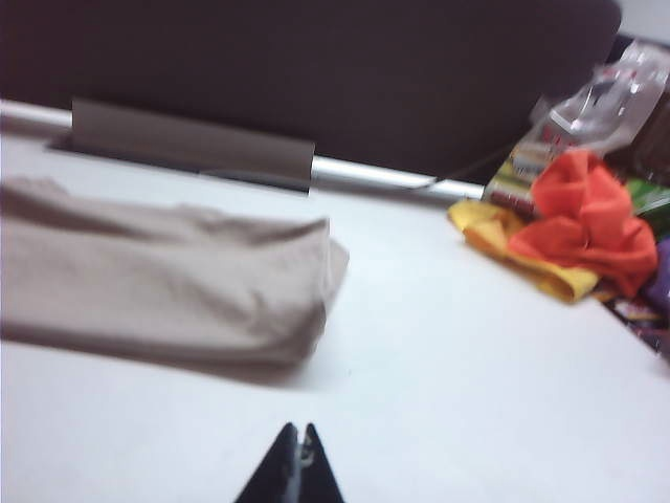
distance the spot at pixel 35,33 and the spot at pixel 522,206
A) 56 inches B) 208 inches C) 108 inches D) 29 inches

D

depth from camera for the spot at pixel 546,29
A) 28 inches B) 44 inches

A

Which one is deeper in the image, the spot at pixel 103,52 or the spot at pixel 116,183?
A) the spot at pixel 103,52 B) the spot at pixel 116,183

A

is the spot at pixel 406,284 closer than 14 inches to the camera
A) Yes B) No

B

